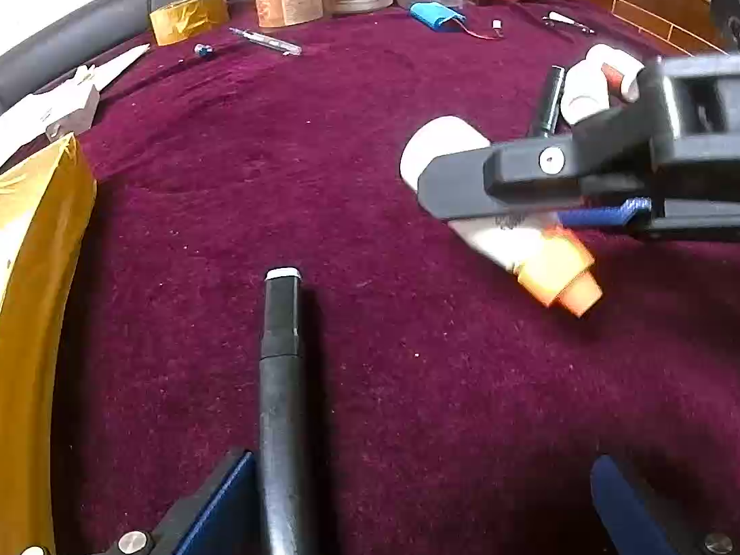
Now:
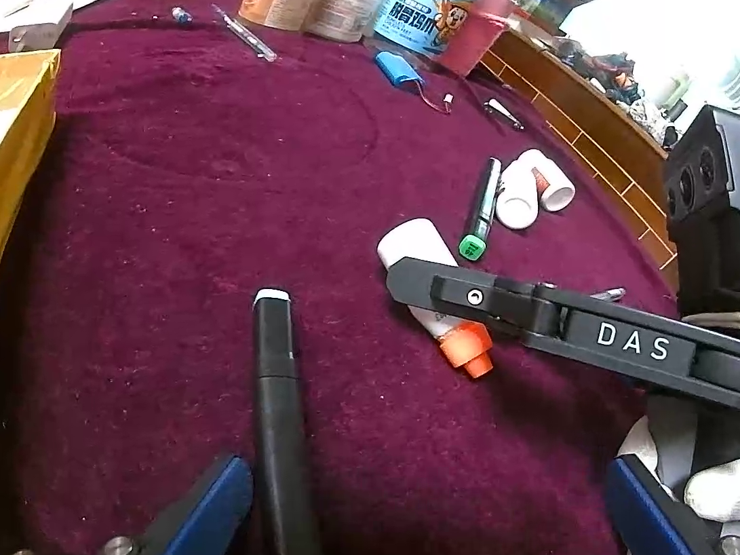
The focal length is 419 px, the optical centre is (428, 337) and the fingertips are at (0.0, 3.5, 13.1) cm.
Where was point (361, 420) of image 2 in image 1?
[391, 386]
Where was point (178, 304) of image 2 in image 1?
[205, 309]
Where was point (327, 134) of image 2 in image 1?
[360, 99]
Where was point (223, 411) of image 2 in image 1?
[242, 401]
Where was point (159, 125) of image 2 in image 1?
[189, 153]
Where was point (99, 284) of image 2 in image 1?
[139, 312]
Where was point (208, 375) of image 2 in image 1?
[230, 369]
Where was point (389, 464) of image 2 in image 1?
[424, 433]
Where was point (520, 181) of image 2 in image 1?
[585, 80]
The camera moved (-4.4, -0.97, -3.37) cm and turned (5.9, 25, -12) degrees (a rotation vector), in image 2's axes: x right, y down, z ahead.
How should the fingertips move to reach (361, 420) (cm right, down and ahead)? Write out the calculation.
Same point in image 1: (391, 386)
Lens distortion: small
With the camera's turn undone = (391, 386) rotated by (-5.9, -25, 12) degrees = (167, 410)
Parallax in x = 167 - 361 = -194 px
Pixels from centre = 167 - 428 = -261 px
Depth = (focal length * move right - pixels from centre * move ahead) / parallax = (419 * (-4.4) - (-261) * (-3.37)) / (-194) = (-1843.6 - 879.57) / (-194) = -2723.17 / (-194) = 14.0 cm
Right of the camera = (x - centre x) * depth / focal length = (361 - 428) * 14.0 / 419 = -2.2 cm
Down from the camera = (y - centre y) * depth / focal length = (420 - 337) * 14.0 / 419 = 2.8 cm
From the fingertips = (right, down, depth) - fingertips = (-2.2, 2.8, 14.0) - (0.0, 3.5, 13.1) = (-2.2, -0.7, 0.9) cm
Would the fingertips close on that exact spot? maybe
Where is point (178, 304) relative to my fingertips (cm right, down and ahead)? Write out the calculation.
Same point in image 1: (205, 309)
Lens distortion: large, but it has little effect on this depth
With the camera's turn undone = (205, 309) rotated by (-5.9, -25, 12) degrees = (-109, 259)
Parallax in x = -109 - 178 = -287 px
Pixels from centre = -109 - 428 = -537 px
Depth = (focal length * move right - pixels from centre * move ahead) / parallax = (419 * (-4.4) - (-537) * (-3.37)) / (-287) = (-1843.6 - 1809.69) / (-287) = -3653.29 / (-287) = 12.7 cm
Right of the camera: about -8.7 cm
Down from the camera: about -1.1 cm
From the fingertips = (right, down, depth) - fingertips = (-8.7, -1.1, 12.7) - (0.0, 3.5, 13.1) = (-8.7, -4.6, -0.4) cm
Would the fingertips close on that exact spot? no
